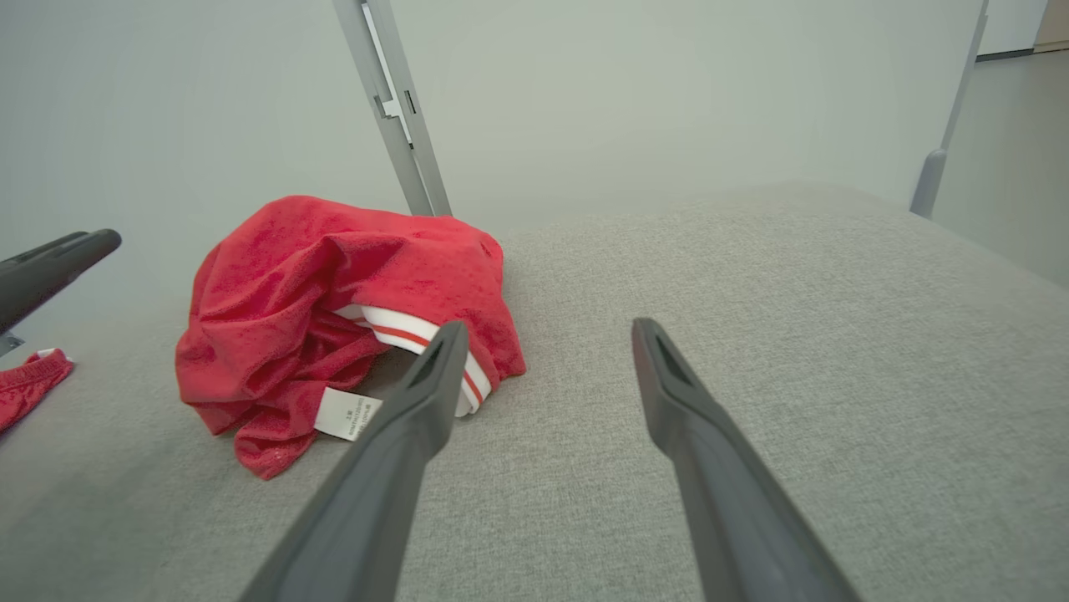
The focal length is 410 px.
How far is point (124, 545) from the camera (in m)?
0.20
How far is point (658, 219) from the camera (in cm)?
41.2
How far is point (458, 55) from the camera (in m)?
0.62
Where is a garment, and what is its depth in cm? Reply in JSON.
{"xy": [336, 281], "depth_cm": 21.9}
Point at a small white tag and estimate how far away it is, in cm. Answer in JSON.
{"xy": [347, 410], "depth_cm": 23.0}
